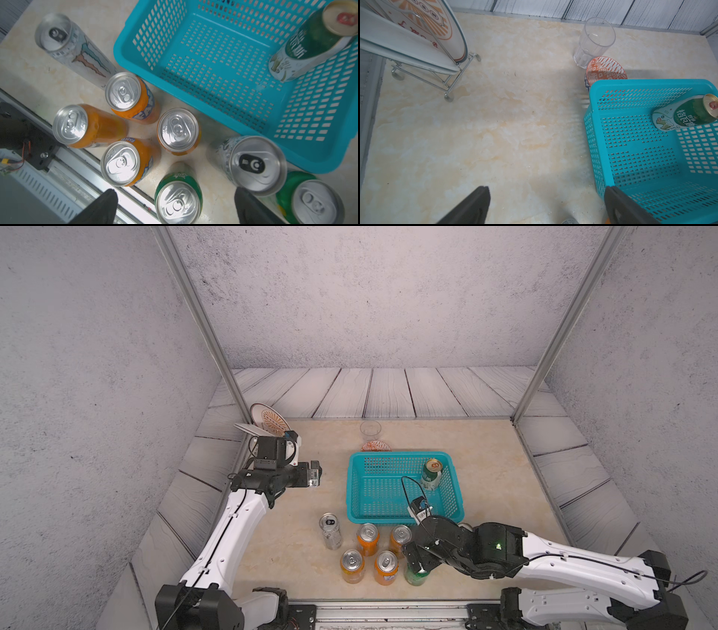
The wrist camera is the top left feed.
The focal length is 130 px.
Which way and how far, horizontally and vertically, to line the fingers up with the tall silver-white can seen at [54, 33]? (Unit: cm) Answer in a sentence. In the plane normal to the approach direction, the tool must move to align with the tall silver-white can seen at [54, 33] by 16.7cm left and 10.9cm up.
